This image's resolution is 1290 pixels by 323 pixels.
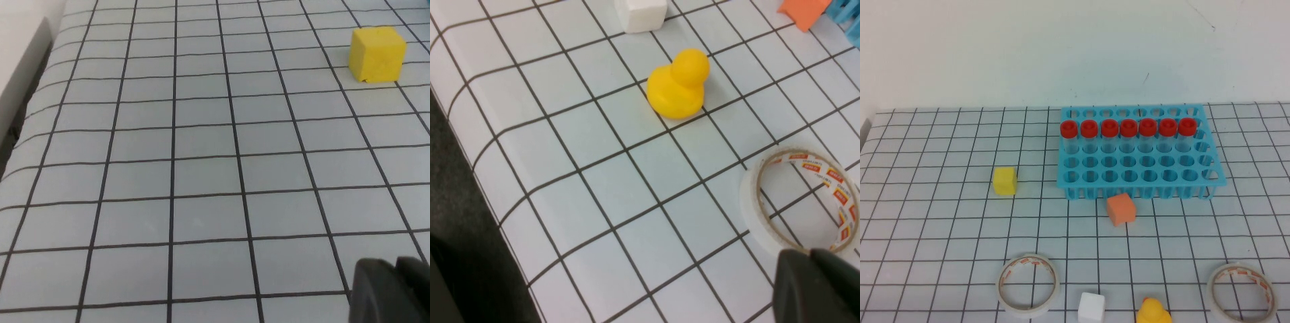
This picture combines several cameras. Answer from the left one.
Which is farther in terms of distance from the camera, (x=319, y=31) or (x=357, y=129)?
(x=319, y=31)

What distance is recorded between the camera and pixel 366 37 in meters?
0.447

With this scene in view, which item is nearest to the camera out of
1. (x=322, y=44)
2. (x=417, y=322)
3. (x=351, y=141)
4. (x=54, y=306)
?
(x=417, y=322)

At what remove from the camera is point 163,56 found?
509mm

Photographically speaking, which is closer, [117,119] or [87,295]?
[87,295]

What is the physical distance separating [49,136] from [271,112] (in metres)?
0.193

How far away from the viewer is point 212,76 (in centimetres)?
47.4

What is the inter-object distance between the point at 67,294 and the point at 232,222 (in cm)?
11.3

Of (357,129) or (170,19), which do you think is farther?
(170,19)

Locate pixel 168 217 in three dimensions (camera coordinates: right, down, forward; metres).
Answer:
(-0.032, 0.039, 0.322)

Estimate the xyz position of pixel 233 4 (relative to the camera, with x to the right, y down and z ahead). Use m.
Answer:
(0.023, -0.202, 0.617)

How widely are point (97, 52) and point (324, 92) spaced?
247 millimetres

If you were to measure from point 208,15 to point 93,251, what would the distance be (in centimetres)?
38.2

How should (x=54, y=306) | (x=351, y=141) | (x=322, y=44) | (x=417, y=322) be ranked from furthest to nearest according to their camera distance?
(x=322, y=44)
(x=351, y=141)
(x=54, y=306)
(x=417, y=322)

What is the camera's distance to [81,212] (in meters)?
0.329

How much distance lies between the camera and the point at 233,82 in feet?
1.526

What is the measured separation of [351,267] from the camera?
28.8cm

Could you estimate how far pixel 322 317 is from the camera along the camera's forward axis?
0.859 feet

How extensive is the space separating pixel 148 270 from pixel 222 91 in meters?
0.215

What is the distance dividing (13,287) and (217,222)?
13.1cm

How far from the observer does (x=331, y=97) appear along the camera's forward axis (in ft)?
1.438

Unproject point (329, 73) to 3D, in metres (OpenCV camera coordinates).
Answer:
(0.114, -0.088, 0.474)

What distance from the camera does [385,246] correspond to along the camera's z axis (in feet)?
0.983
